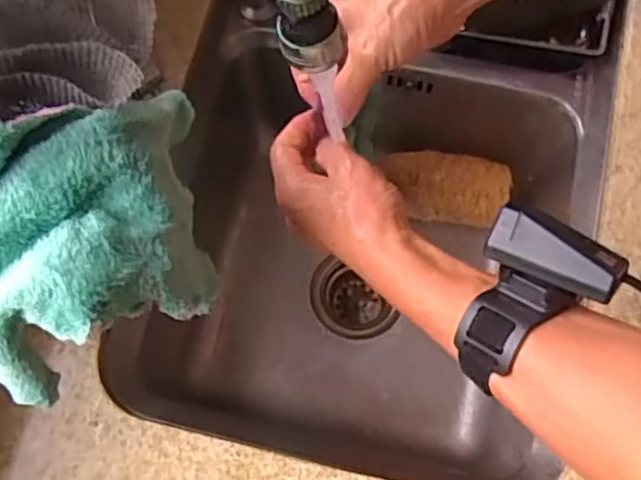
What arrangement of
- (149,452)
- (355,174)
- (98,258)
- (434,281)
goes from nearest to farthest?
(98,258) < (434,281) < (355,174) < (149,452)

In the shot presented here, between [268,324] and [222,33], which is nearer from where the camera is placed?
[222,33]

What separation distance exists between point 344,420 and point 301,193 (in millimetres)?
347

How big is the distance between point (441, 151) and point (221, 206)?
25.4 cm

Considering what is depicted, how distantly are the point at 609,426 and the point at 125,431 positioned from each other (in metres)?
0.357

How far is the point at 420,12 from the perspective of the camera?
17.20 inches

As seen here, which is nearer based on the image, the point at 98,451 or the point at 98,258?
the point at 98,258

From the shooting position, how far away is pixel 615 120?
0.601m

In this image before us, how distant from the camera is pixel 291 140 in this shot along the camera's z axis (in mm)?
490

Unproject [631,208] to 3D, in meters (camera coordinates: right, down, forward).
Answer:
(0.258, -0.026, 0.577)

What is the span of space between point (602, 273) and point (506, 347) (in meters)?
0.060

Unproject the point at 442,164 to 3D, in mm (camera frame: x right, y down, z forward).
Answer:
(131, -81, 748)

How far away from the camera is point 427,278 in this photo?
0.394 meters

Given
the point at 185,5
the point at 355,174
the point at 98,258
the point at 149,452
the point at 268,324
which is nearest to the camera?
the point at 98,258

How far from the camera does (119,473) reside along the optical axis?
1.696ft

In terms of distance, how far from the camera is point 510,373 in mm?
358

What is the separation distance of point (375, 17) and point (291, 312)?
412mm

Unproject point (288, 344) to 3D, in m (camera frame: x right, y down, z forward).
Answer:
(-0.036, 0.117, 0.763)

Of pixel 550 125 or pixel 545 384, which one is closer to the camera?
pixel 545 384

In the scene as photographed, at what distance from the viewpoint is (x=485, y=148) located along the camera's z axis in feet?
2.449

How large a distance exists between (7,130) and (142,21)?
3.70 inches

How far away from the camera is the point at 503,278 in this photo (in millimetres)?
380

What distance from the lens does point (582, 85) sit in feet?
2.170
